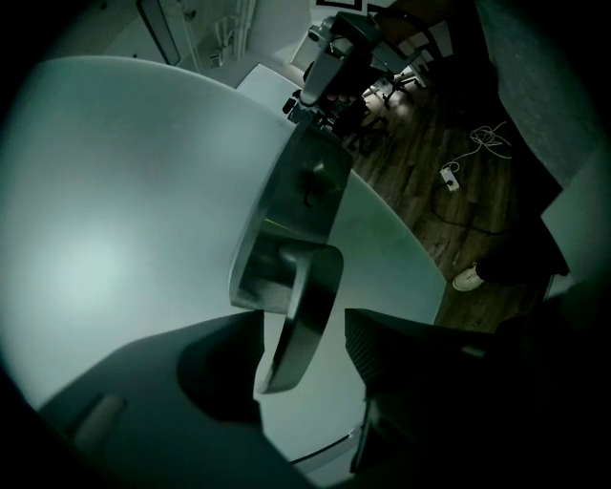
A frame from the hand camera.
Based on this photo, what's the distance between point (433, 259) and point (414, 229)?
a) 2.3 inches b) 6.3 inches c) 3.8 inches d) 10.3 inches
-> d)
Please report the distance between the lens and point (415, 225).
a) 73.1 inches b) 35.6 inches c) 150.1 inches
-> b)
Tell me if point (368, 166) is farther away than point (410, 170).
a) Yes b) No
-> a)
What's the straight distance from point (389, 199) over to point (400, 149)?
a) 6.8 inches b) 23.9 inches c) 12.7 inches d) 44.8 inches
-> b)
